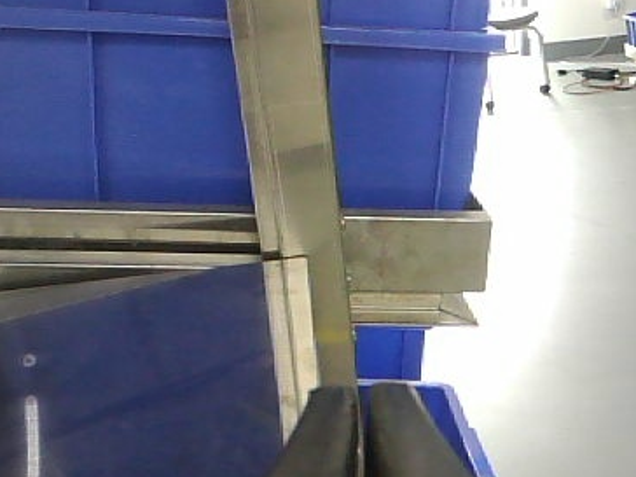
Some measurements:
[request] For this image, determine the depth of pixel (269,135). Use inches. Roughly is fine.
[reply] 24 inches.
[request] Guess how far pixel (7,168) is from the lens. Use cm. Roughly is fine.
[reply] 72 centimeters.
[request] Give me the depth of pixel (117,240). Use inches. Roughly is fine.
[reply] 27 inches.
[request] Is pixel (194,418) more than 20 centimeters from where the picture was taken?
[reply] Yes.
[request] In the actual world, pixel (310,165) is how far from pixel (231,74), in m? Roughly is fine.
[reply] 0.13 meters.
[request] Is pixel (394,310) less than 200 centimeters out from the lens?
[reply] Yes.
